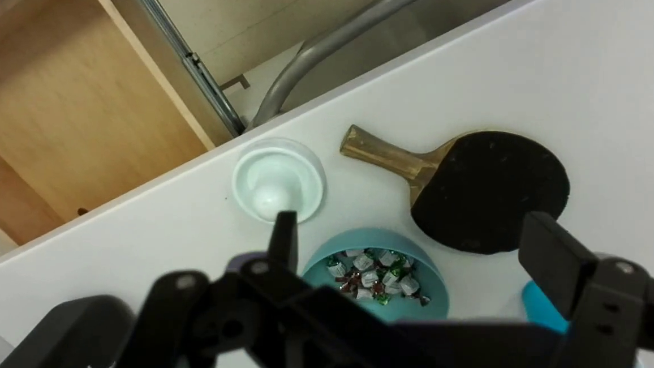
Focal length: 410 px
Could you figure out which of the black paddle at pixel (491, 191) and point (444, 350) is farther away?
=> the black paddle at pixel (491, 191)
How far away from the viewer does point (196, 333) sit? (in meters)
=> approximately 0.098 m
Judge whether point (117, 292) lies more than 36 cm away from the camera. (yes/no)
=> yes
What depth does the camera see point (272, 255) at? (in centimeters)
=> approximately 12.6 cm
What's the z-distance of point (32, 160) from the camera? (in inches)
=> approximately 26.5 in
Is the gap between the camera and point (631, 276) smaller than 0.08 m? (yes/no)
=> no
